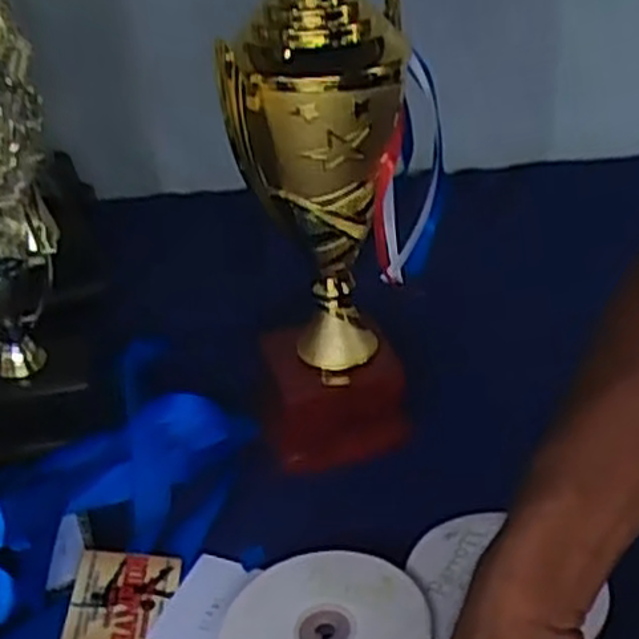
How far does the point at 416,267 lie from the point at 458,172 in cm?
35.9

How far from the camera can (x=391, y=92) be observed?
47.2 centimetres

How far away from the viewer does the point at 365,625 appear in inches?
18.28

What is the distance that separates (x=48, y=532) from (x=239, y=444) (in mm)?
131

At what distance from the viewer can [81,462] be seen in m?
0.565

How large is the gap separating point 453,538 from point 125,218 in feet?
1.629

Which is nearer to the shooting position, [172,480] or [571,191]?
[172,480]

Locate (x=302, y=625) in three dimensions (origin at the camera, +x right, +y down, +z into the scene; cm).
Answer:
(-0.9, 15.7, 46.9)

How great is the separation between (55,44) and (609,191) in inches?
21.82

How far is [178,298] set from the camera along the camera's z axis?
2.798 ft

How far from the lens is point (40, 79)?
2.879ft

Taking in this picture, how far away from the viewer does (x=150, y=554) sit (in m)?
0.516

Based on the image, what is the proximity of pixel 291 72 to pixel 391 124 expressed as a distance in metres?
0.067

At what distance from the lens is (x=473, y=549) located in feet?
1.663

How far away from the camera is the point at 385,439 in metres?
0.588

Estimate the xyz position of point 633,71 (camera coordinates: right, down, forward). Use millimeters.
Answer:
(279, -221, 809)

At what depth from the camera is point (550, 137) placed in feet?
2.784

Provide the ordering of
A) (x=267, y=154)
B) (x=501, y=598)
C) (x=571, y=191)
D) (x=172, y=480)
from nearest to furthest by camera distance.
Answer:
1. (x=501, y=598)
2. (x=267, y=154)
3. (x=172, y=480)
4. (x=571, y=191)

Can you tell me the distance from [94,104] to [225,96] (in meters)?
0.468

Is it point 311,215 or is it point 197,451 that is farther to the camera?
point 197,451

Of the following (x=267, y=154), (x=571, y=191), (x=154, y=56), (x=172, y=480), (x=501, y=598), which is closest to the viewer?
(x=501, y=598)

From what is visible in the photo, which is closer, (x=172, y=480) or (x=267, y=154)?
(x=267, y=154)

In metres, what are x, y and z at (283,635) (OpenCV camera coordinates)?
(-0.018, 0.163, 0.472)
